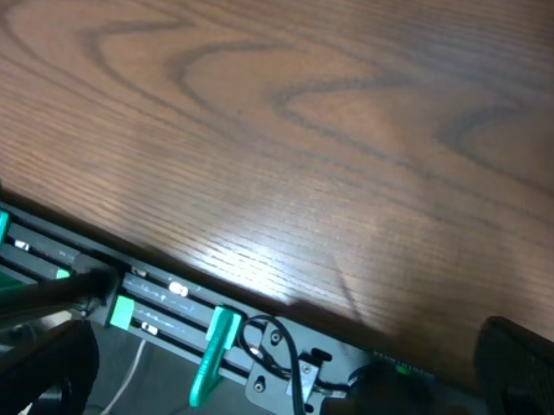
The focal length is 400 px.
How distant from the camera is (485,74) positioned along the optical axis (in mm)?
297

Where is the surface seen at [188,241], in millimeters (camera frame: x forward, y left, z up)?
(345, 75, -29)

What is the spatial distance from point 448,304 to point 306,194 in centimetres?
13.6

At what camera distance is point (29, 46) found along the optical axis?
38.6cm

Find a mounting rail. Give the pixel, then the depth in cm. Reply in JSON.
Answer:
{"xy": [139, 306], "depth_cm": 33.1}

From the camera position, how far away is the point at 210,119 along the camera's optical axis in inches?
13.54

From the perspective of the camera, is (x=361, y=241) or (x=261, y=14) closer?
(x=361, y=241)

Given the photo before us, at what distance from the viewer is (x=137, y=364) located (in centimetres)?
34.5

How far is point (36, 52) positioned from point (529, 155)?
443 mm

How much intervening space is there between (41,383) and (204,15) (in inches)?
13.33

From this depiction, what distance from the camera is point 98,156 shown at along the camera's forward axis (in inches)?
14.43

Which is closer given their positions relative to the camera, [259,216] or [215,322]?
[215,322]

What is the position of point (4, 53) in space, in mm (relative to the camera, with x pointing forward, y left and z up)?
(393, 269, 152)

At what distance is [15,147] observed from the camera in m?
0.386

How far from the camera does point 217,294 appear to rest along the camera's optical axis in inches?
12.48

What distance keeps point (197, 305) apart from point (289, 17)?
0.248 metres

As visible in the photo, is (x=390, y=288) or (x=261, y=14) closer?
(x=390, y=288)

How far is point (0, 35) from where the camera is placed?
1.294 ft
